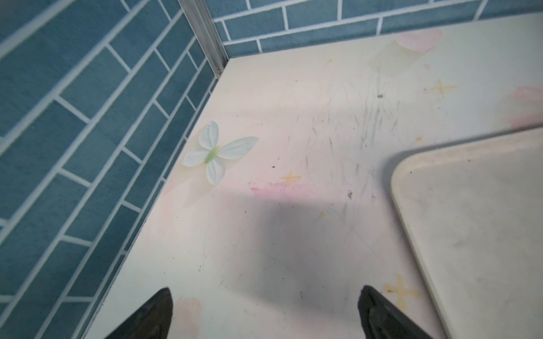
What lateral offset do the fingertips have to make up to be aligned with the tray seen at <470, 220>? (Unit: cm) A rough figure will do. From here, 17 cm to the right.
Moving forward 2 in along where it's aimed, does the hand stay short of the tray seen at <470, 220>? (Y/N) Y
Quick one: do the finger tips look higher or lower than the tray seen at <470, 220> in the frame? In the frame, the finger tips appear lower than the tray seen at <470, 220>.
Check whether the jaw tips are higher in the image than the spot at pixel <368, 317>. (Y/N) Y.
